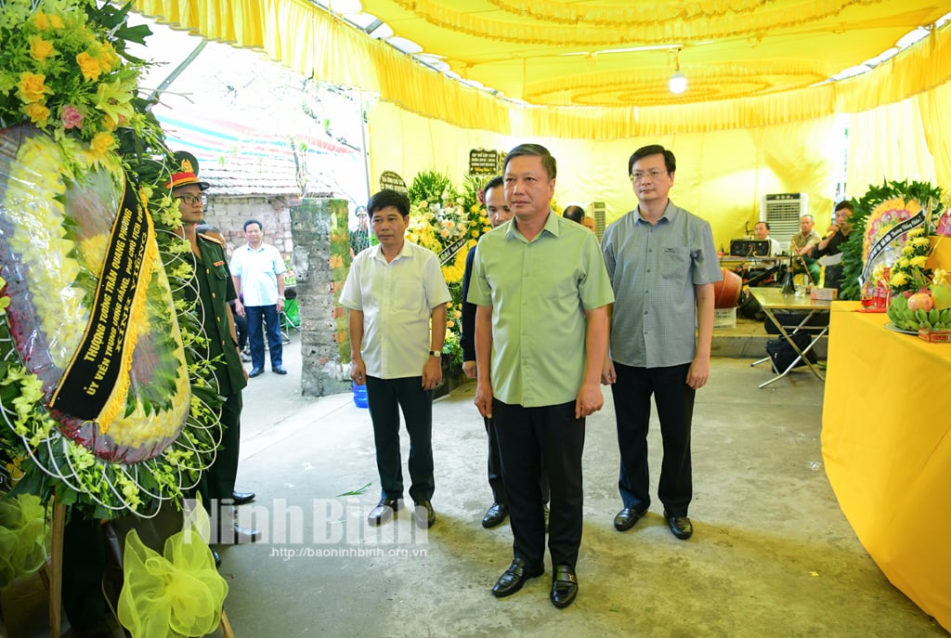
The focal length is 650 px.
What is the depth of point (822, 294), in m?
4.95
